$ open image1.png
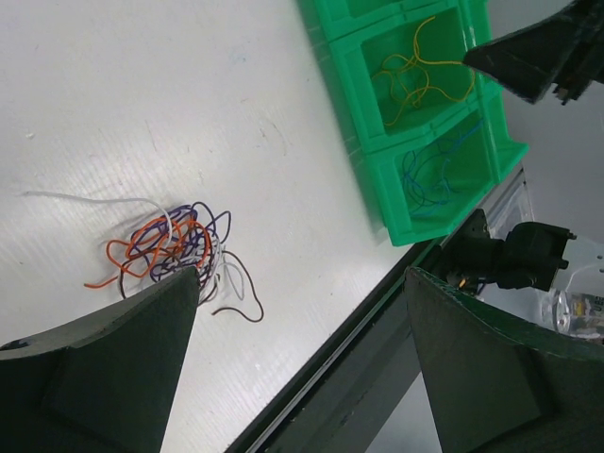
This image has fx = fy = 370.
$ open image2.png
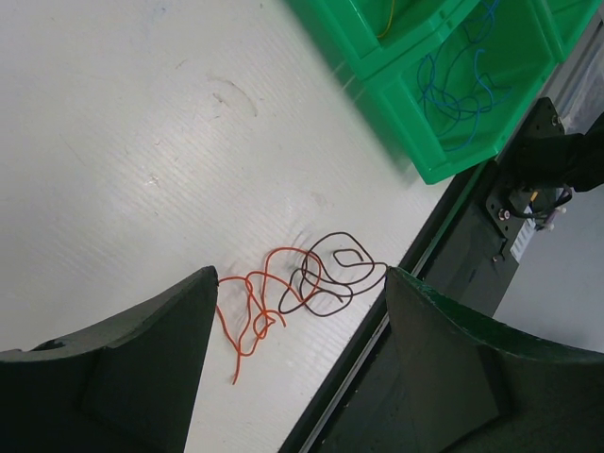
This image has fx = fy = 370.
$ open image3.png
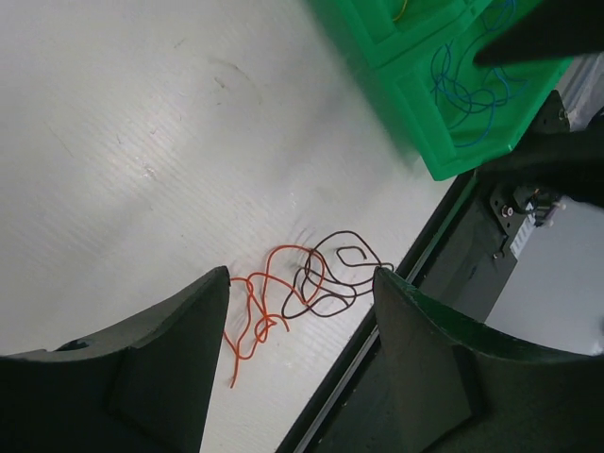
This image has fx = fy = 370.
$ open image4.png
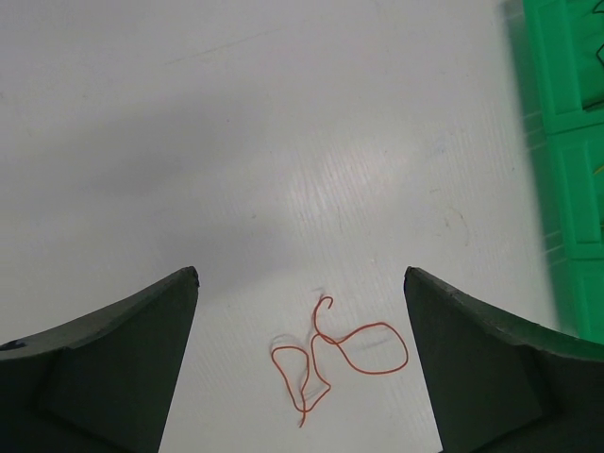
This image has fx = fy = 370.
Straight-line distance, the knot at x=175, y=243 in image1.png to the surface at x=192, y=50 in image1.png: 162 mm.
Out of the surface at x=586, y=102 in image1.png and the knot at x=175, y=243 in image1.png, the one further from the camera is the surface at x=586, y=102 in image1.png.
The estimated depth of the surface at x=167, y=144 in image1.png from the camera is 297 mm.
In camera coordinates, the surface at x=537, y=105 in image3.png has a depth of 329 mm.
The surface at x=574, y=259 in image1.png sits 462 mm from the camera.
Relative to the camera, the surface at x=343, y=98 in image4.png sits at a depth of 322 mm.
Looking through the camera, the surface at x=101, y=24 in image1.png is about 264 mm away.
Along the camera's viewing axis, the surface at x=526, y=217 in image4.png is 369 mm out.
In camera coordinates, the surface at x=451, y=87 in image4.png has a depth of 337 mm.
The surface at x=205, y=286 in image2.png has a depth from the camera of 133 mm.
